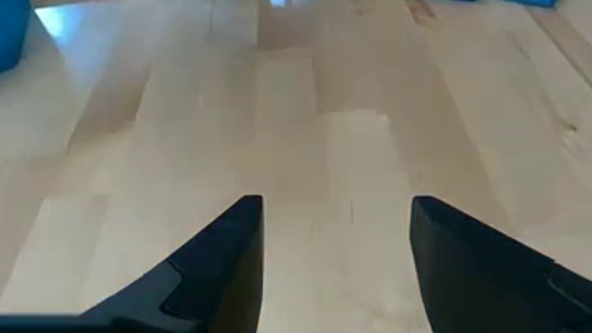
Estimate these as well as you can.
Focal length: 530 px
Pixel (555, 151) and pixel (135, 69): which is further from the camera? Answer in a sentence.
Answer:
In this photo, of pixel (555, 151) and pixel (135, 69), the more distant one is pixel (135, 69).
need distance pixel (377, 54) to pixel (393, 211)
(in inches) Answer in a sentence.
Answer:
A string stretched from pixel (377, 54) to pixel (393, 211) would measure 6.7 inches.
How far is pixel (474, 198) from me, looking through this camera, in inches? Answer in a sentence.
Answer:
The distance between the lens and pixel (474, 198) is 11.9 inches.
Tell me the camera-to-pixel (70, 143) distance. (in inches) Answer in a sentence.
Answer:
Measured from the camera, pixel (70, 143) is 15.1 inches away.
